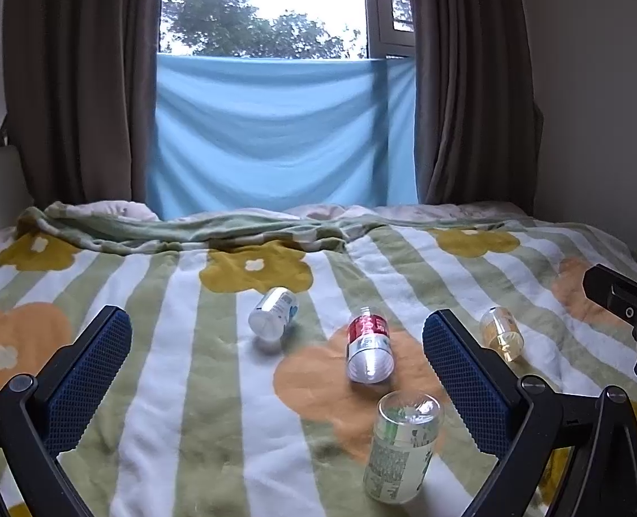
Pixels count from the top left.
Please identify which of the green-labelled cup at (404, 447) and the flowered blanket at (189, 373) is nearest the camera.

the green-labelled cup

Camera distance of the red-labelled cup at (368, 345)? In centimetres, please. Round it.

about 49 cm

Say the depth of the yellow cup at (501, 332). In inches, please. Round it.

about 19 in

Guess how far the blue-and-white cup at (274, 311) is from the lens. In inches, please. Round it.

about 22 in

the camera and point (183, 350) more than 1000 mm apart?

no

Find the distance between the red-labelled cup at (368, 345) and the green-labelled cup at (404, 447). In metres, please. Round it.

about 0.23 m

